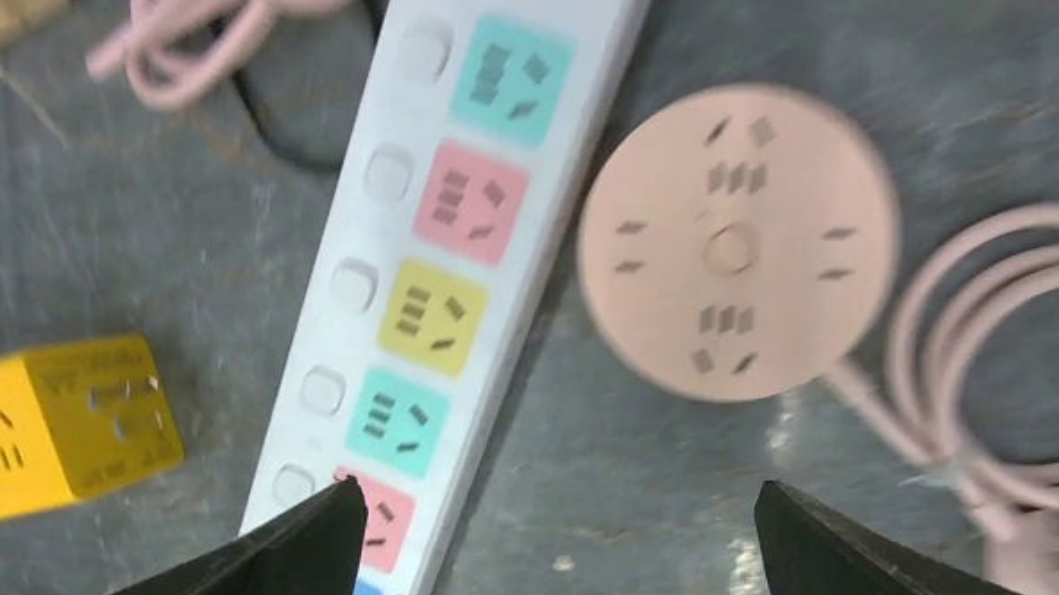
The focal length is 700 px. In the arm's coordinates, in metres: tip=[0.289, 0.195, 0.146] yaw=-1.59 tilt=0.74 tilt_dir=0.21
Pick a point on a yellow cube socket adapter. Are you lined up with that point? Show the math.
Yellow cube socket adapter: at (84, 415)
Where the gripper would land, going straight down: (629, 406)
Offset right in the picture ≈ -0.206 m
Offset up in the picture ≈ -0.003 m
Picture right, in the arm's axes = (cos(yaw), sin(yaw)) = (cos(-1.59), sin(-1.59)) = (-0.019, -1.000)
Picture up, in the arm's axes = (-sin(yaw), cos(yaw)) = (1.000, -0.019)
Move = offset right * picture right + offset up * picture up = -0.206 * (-0.019, -1.000) + (-0.003) * (1.000, -0.019) = (0.001, 0.206) m
New position = tip + move = (0.289, 0.195) + (0.001, 0.206) = (0.290, 0.401) m
Distance to move = sqrt(0.001^2 + 0.206^2) = 0.206 m
Lined up (within 0.02 m)? 0.206 >= 0.02, so no
